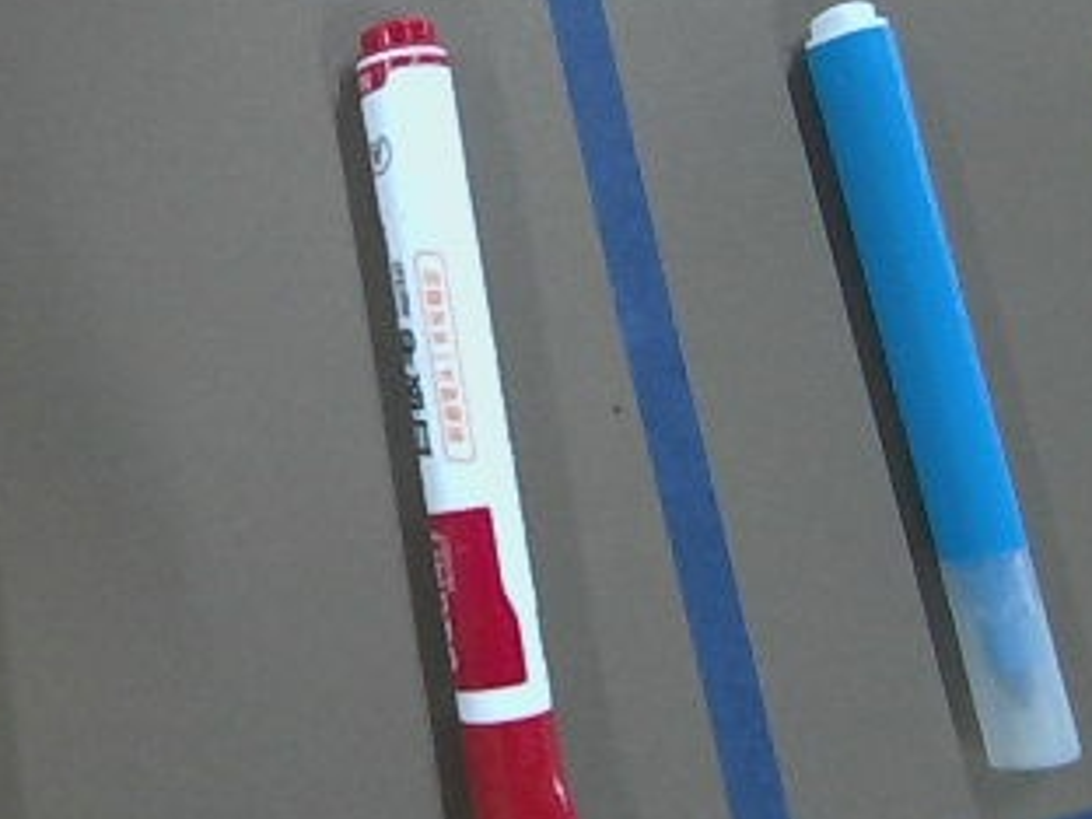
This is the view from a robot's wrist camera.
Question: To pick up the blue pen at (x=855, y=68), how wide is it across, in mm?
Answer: 15 millimetres

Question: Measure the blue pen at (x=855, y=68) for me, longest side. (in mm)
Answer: 134 millimetres

